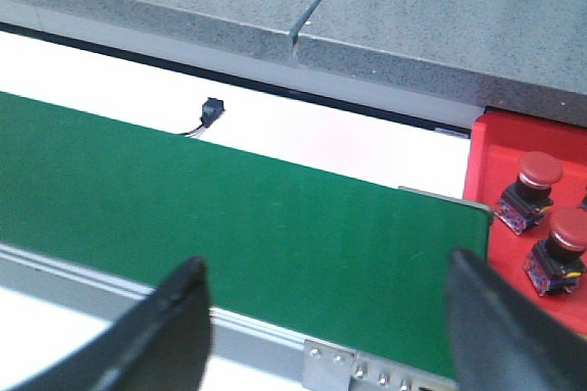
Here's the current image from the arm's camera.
To approach the red-capped button at <541, 169>, should a gripper at the image's centre head right or left in the picture? Answer: right
Which side of the red-capped button at <541, 169>, right or left in the image, would need padding to protect it from a sideways knock against the small black connector at <214, 106>? Answer: left
Scanning the photo bottom row first and moving up, which gets encountered earlier, the small black connector at <214, 106> or the red-capped button at <541, 169>? Answer: the red-capped button
